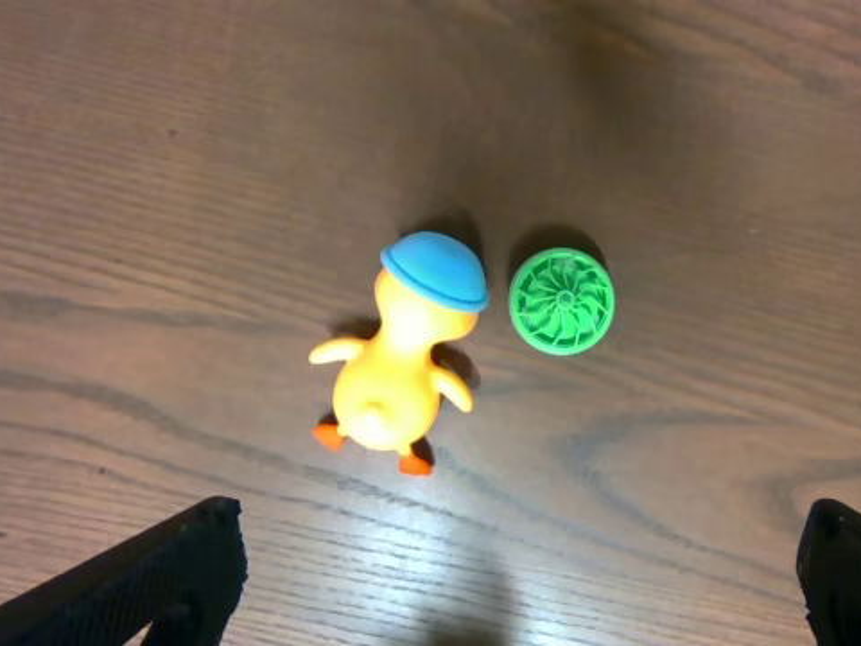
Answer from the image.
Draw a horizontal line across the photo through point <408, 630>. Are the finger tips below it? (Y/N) N
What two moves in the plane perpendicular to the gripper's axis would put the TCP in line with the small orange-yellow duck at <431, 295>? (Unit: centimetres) left by 4 cm, down by 3 cm
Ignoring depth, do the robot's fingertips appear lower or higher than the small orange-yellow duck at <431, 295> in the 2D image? lower
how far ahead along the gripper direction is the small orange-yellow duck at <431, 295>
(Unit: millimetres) 164 mm
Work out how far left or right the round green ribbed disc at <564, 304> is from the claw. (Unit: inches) right by 1 in
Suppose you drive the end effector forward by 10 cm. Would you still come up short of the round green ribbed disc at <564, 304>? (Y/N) Y
